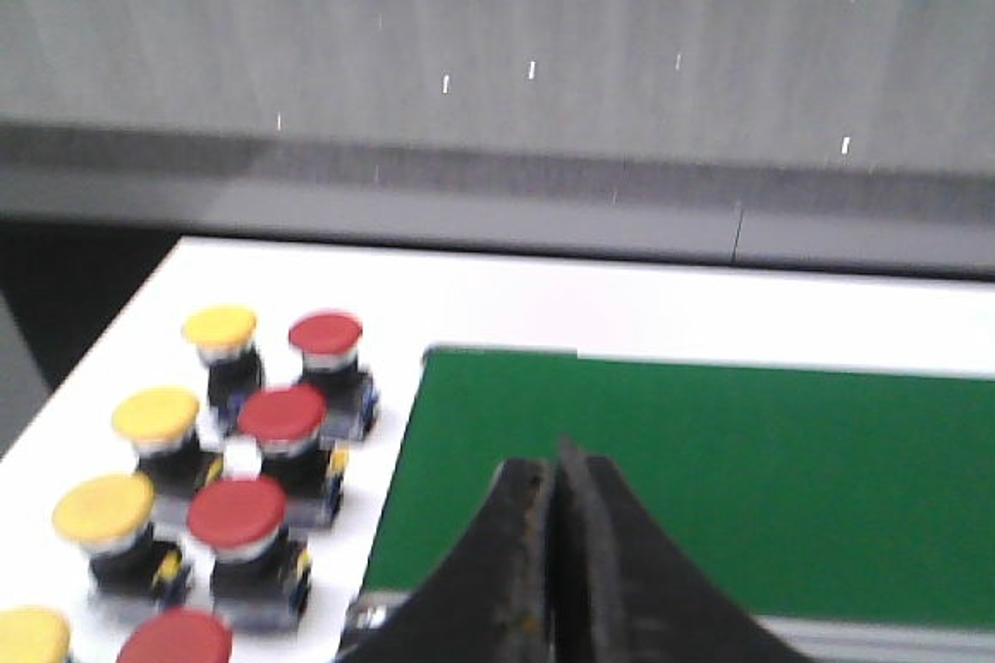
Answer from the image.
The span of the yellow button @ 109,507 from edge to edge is 1.5 in.
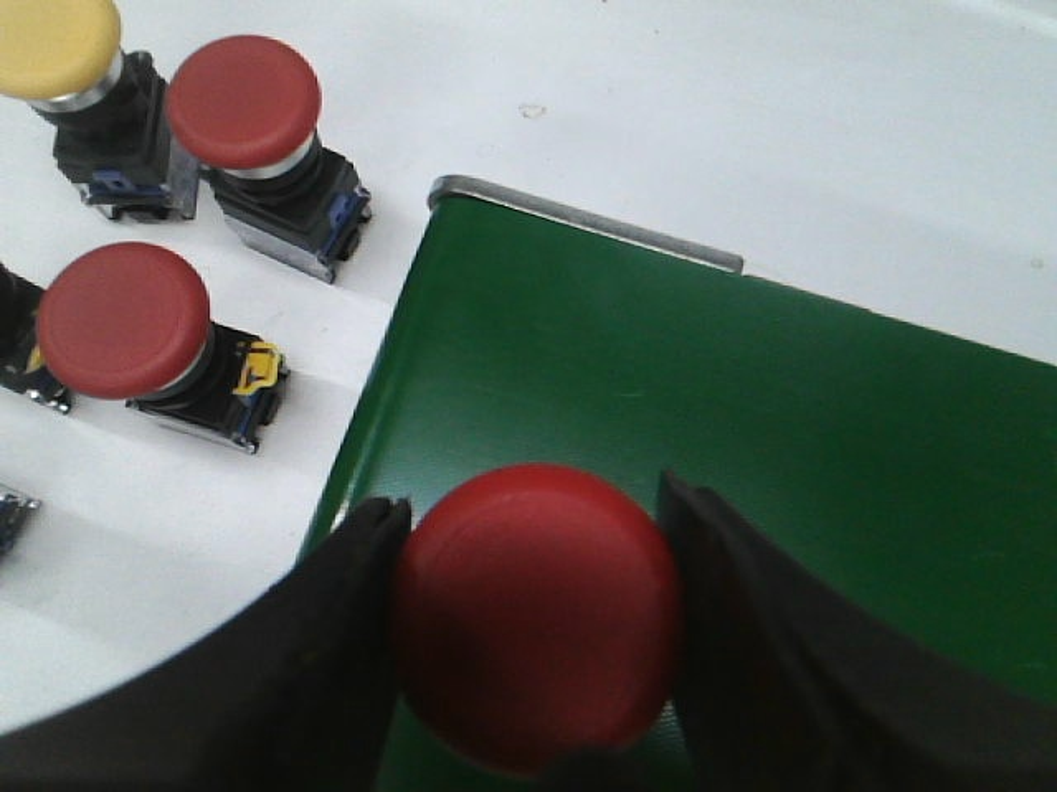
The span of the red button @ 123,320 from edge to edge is 1.5 in.
